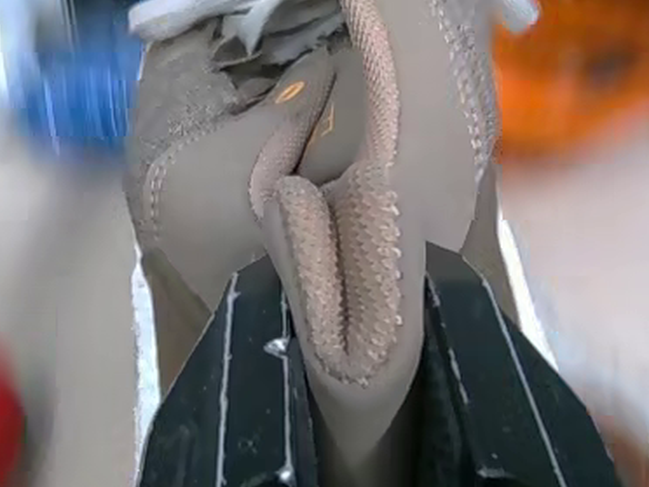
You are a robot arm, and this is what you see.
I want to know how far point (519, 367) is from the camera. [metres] 0.065
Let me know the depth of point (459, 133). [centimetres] 10.1
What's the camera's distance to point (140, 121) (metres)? 0.125
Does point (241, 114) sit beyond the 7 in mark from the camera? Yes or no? no
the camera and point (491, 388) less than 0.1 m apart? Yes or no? yes
